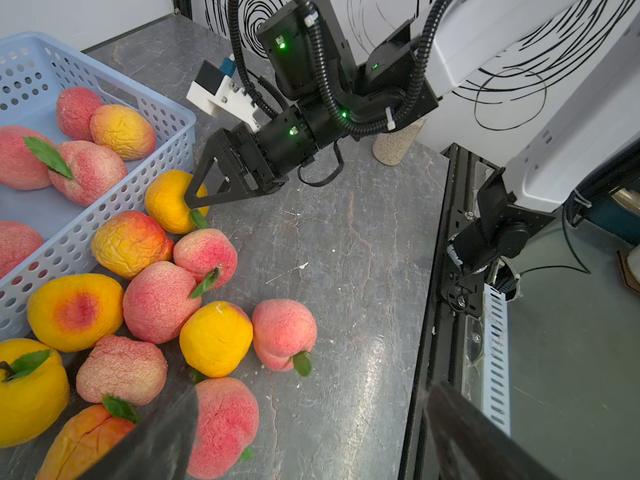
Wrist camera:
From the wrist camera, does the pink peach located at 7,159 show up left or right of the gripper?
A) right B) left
B) left
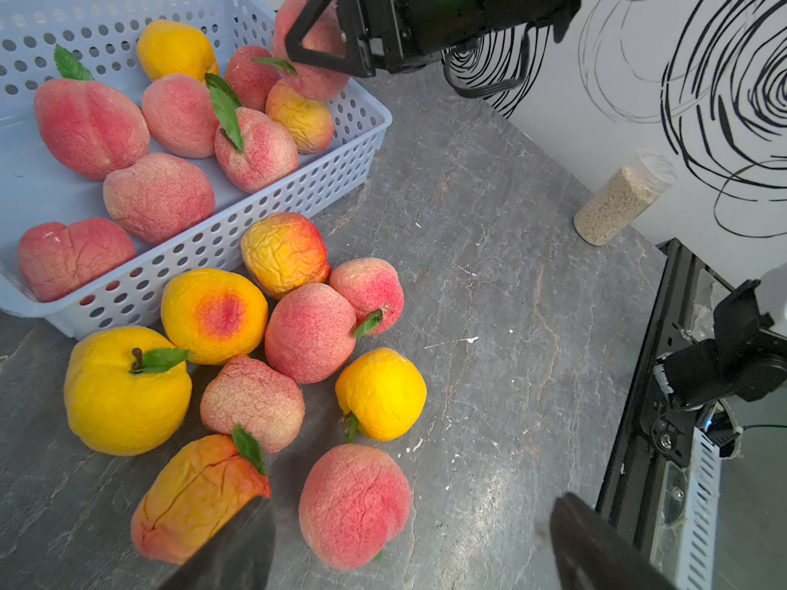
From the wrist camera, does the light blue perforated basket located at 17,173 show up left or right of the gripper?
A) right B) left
B) left
